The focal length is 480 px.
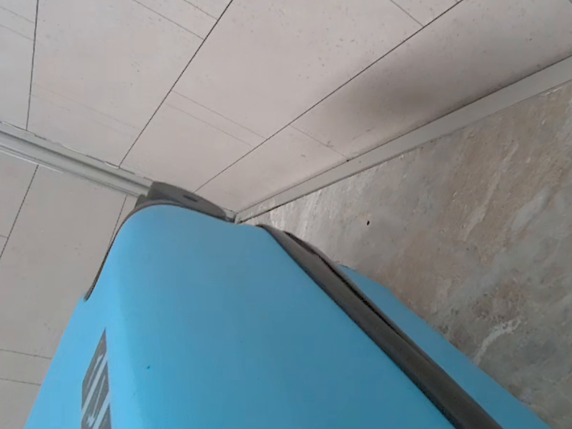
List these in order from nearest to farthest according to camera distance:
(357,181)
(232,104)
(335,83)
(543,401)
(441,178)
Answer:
(543,401), (441,178), (335,83), (357,181), (232,104)

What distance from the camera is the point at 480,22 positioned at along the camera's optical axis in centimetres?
34.4

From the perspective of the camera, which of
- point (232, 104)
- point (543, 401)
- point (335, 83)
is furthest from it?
point (232, 104)

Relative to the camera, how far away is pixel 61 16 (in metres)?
0.520

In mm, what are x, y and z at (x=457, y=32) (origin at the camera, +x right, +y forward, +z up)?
(136, 361, 133)

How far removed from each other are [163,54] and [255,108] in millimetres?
105

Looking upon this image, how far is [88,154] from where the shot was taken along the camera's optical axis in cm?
87.8

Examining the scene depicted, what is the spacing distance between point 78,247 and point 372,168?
573 mm

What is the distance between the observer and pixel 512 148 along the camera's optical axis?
1.105 ft

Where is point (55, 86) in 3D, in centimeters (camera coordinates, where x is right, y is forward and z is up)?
(-27.3, 67.0, 14.7)

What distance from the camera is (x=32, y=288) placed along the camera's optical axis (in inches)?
33.72

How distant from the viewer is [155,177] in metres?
0.903

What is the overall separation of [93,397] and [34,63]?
53.6 centimetres

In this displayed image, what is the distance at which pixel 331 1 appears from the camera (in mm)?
379

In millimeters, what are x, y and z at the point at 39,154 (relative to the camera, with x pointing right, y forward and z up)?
(-376, 866, 89)

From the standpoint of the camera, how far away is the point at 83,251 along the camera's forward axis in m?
0.889

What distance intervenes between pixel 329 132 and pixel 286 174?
6.69 inches

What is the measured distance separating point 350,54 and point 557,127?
0.193 meters

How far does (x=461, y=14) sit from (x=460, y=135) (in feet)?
0.313

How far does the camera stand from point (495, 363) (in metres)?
0.292

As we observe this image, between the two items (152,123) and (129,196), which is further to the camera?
(129,196)

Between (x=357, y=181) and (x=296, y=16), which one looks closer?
(x=296, y=16)

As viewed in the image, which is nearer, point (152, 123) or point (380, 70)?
point (380, 70)
